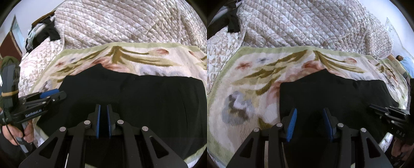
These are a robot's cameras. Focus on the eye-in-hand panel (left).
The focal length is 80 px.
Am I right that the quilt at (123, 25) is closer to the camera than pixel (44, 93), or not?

No.

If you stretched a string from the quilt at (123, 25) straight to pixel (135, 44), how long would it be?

13.0 cm.

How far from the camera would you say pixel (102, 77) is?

19.6 cm.

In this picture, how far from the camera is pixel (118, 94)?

15.4 cm.

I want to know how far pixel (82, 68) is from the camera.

29.3 cm.

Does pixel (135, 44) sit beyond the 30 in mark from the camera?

No.

